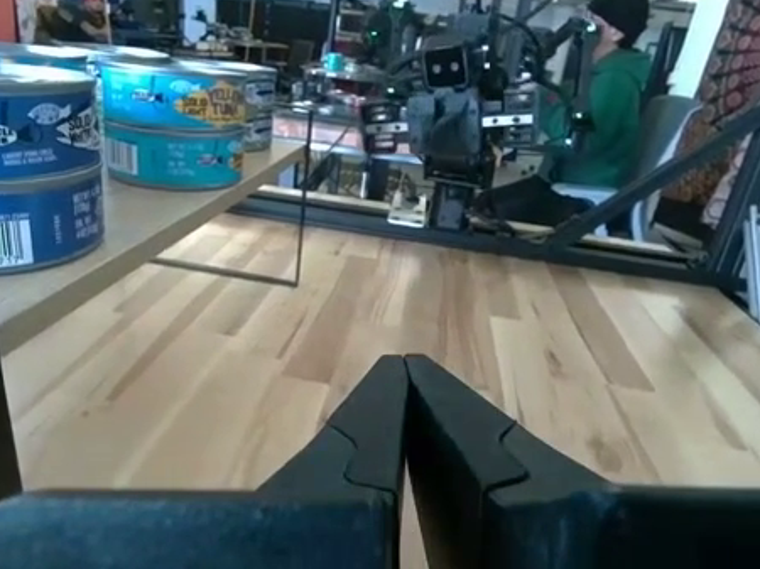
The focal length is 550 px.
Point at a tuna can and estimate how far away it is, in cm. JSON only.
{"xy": [34, 216], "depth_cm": 19.1}
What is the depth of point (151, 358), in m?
0.42
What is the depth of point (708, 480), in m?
0.36
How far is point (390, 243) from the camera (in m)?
0.73
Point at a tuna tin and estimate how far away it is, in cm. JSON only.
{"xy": [161, 161], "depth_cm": 31.4}
